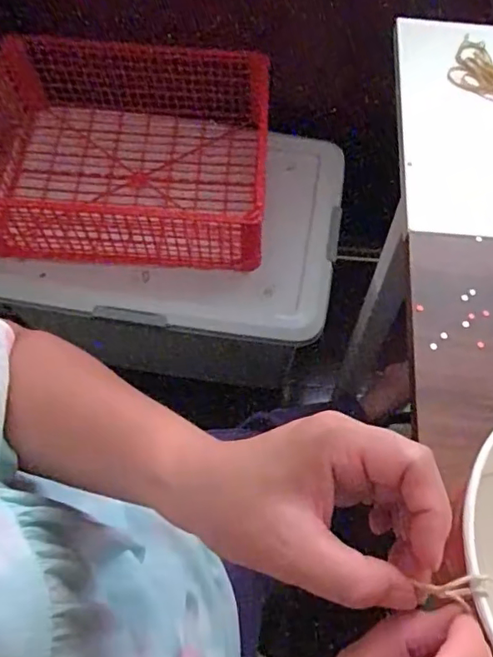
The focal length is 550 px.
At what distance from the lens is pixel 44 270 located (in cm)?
94.6

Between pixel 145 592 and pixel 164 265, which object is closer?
pixel 145 592

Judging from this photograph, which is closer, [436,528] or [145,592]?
[436,528]

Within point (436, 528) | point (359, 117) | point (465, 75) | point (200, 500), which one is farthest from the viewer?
point (359, 117)

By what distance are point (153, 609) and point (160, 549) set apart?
50 millimetres

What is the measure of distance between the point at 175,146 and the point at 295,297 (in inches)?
15.30

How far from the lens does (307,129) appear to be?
1.054 meters

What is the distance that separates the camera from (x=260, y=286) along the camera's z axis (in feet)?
3.013

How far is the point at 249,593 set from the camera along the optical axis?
0.465 metres

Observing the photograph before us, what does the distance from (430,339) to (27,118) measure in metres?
0.923

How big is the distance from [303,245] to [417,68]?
0.418 meters

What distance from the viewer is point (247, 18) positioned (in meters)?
0.866

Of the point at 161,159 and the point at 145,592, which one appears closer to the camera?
the point at 145,592

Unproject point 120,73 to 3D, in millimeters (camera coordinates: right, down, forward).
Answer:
(-224, -457, 1018)

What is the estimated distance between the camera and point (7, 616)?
25.5cm

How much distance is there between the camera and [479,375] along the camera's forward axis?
39.8 centimetres

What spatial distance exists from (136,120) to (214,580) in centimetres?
86.5

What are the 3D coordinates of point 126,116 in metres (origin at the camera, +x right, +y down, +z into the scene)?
(-0.223, -0.401, 1.069)

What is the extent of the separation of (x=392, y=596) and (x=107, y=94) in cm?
105.8

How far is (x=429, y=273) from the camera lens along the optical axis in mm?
439

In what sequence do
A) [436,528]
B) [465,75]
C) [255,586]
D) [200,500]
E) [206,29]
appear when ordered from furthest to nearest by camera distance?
[206,29]
[465,75]
[255,586]
[200,500]
[436,528]

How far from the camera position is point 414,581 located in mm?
216

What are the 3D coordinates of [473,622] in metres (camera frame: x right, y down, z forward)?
(0.087, 0.112, 0.200)
